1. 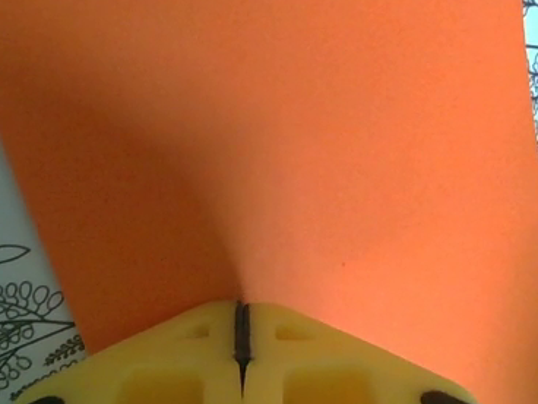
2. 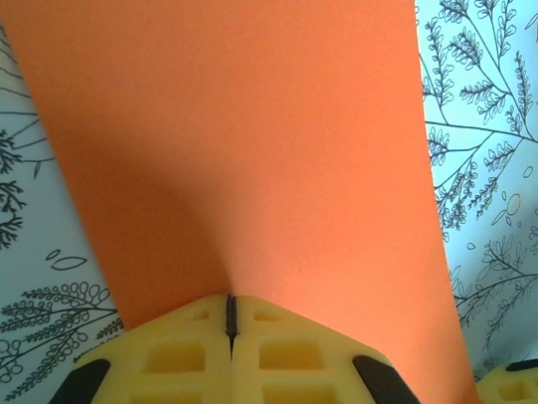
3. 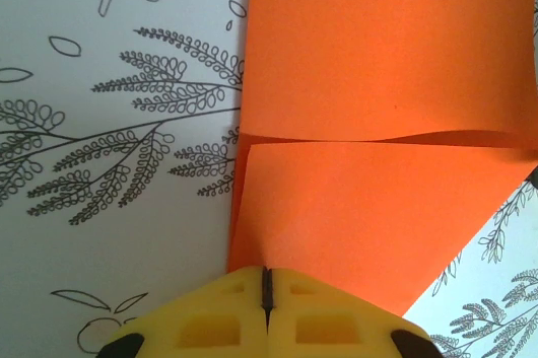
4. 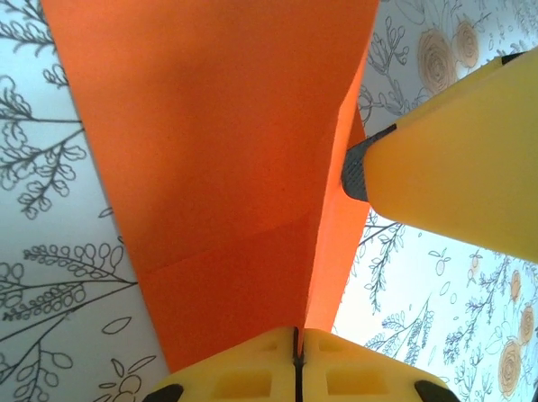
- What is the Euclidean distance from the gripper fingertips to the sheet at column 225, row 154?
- about 0.056 meters
